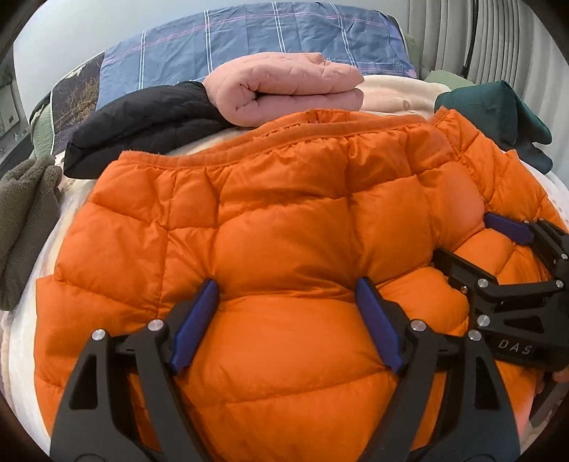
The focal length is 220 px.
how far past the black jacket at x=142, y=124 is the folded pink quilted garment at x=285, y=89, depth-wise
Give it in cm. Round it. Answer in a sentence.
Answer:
How much farther the folded pink quilted garment at x=285, y=89 is than the black jacket at x=142, y=124 from the camera: 3 cm.
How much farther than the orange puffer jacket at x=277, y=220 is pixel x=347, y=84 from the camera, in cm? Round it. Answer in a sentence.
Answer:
The depth offset of pixel x=347, y=84 relative to the orange puffer jacket at x=277, y=220 is 14 cm.
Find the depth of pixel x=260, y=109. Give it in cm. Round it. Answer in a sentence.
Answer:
Looking through the camera, pixel x=260, y=109 is about 22 cm away.
